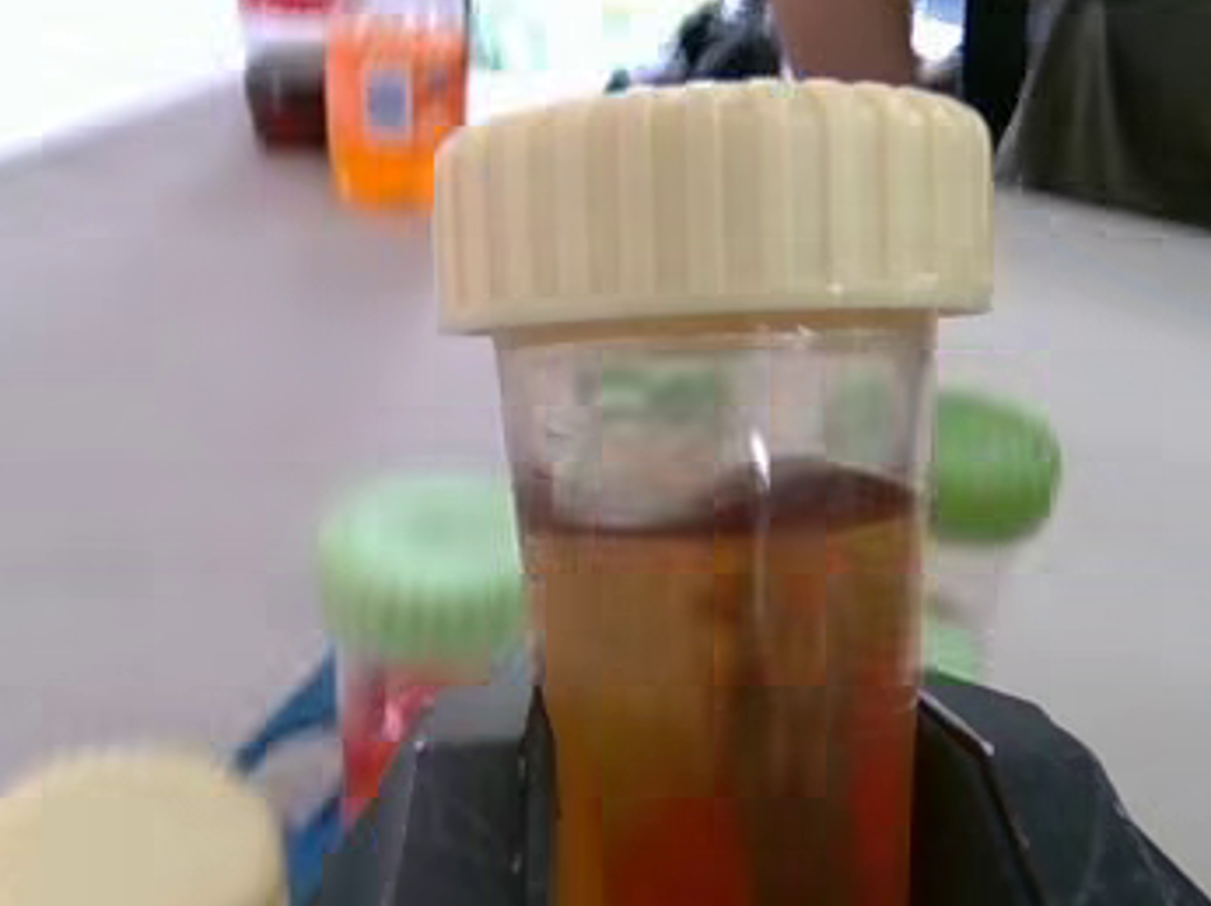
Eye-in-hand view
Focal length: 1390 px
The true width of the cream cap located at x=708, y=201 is 0.5 inches.
